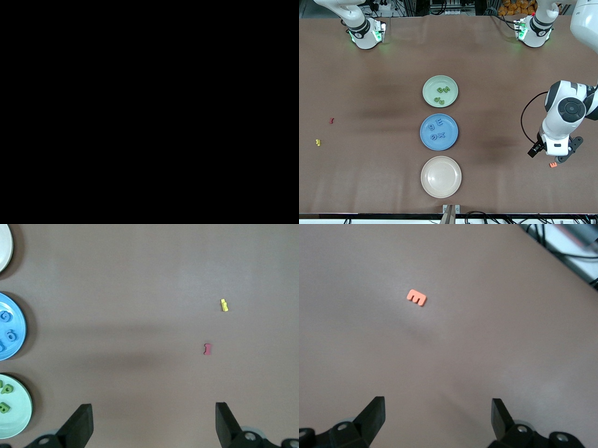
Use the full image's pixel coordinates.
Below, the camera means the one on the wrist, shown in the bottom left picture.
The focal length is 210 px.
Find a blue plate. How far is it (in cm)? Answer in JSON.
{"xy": [20, 330], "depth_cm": 58.3}
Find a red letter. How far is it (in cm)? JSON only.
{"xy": [208, 349], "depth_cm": 59.2}
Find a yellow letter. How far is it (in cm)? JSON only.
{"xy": [225, 305], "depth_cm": 56.5}
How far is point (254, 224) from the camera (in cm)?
54.8
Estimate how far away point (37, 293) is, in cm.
58.1
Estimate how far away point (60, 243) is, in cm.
56.2
